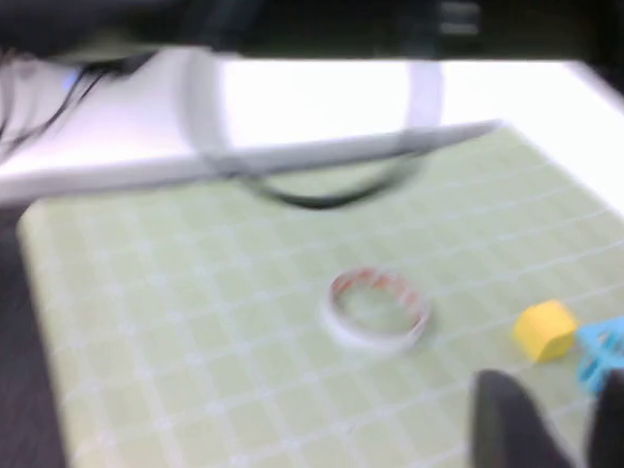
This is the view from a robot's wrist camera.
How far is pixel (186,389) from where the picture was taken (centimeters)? 45.9
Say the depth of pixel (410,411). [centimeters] 48.1
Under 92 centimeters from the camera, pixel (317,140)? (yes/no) yes
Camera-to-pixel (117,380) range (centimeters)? 45.7
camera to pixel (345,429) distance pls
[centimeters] 46.2
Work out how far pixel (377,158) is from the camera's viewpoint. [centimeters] 71.0
